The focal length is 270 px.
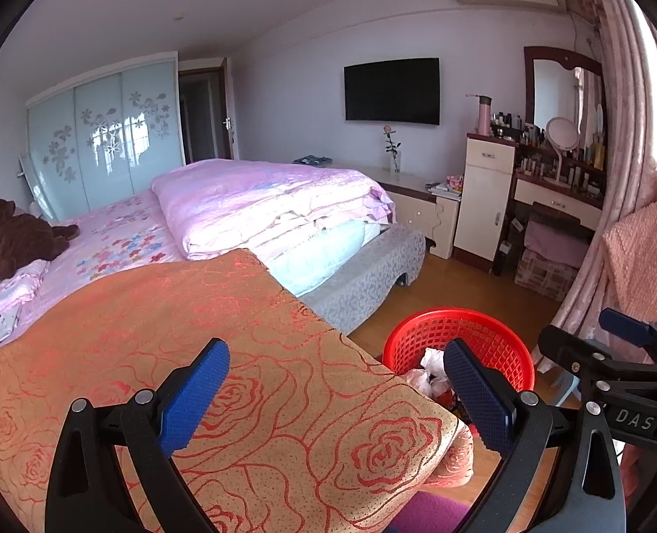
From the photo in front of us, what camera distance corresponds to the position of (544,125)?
107.8 cm

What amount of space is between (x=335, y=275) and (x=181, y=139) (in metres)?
3.278

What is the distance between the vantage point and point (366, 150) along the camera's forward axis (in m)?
2.220

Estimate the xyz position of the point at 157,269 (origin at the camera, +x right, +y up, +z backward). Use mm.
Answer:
(-320, -5, -428)

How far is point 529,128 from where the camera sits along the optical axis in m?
1.132

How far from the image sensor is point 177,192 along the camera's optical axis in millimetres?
990

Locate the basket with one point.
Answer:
[488, 331]

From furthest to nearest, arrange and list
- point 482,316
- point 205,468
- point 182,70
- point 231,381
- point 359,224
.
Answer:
point 182,70
point 359,224
point 482,316
point 231,381
point 205,468

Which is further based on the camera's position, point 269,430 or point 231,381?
point 231,381

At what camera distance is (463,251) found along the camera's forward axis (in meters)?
1.510

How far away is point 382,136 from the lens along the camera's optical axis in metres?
2.033

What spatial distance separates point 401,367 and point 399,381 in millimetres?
168

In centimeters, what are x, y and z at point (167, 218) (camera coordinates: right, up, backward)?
(-60.1, 18.0, -86.4)

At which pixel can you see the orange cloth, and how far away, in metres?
(162, 327), 0.284 metres

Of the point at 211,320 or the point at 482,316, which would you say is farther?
the point at 482,316

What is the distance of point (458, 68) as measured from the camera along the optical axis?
130.9cm

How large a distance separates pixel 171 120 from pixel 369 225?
3259 mm

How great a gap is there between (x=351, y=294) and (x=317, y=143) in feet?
7.130

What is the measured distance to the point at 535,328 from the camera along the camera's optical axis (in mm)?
985
